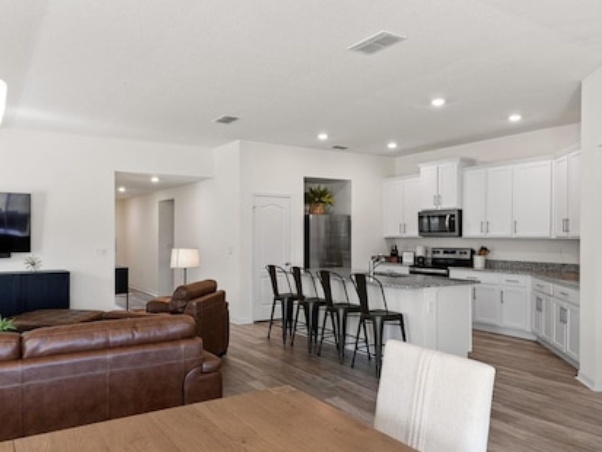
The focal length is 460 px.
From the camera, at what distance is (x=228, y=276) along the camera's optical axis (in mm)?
7028

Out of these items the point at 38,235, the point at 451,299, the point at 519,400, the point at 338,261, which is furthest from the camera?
the point at 338,261

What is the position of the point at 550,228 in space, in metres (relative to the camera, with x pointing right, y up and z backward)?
(3.08, -0.03, -6.13)

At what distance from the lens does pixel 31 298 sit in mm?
5427

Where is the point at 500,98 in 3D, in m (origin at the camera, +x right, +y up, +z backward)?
(2.04, 1.32, -5.05)

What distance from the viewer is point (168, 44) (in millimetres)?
3326

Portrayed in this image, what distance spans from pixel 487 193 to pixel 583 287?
266 centimetres

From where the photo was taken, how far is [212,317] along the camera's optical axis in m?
4.73

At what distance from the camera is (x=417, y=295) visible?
15.4ft

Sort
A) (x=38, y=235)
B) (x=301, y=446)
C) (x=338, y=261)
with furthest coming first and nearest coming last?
(x=338, y=261)
(x=38, y=235)
(x=301, y=446)

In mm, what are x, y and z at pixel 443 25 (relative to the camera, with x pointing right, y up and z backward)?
(936, 1335, -3219)

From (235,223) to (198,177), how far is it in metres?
1.14

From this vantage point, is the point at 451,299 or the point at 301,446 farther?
the point at 451,299

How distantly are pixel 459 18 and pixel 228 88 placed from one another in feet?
7.06

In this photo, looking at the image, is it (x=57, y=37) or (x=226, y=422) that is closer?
(x=226, y=422)

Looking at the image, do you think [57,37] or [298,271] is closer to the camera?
[57,37]

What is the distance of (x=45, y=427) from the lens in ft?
7.14

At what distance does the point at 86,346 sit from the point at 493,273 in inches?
220

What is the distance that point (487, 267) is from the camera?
23.4 ft

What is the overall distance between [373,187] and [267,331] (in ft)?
11.2

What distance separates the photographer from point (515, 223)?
21.5 ft

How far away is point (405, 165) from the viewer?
8.57 metres

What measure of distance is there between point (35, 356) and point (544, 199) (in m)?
6.03
